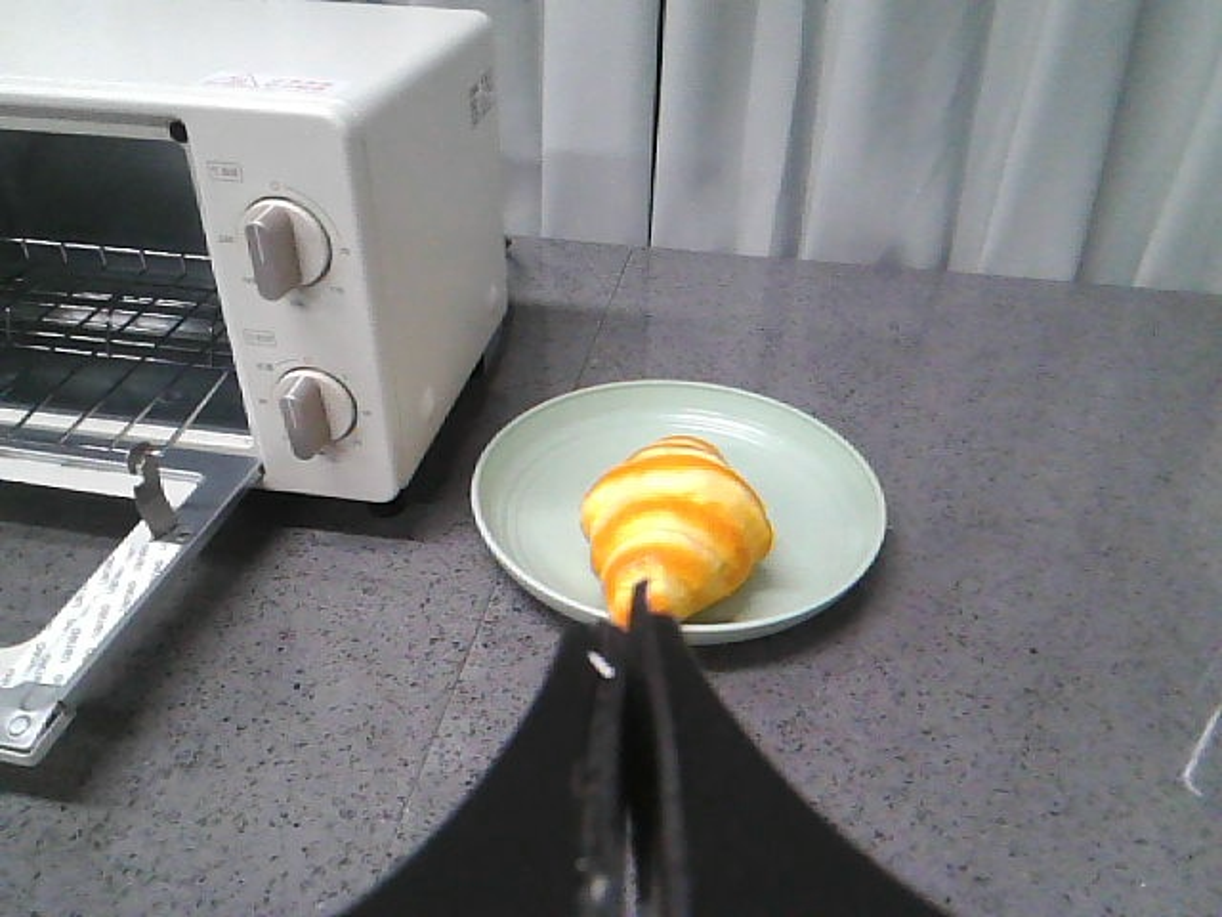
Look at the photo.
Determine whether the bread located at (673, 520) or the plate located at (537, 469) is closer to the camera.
The bread is closer.
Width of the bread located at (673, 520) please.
Somewhere near 2.9 inches.
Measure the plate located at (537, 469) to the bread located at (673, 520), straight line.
Roughly 5.0 inches in a straight line.
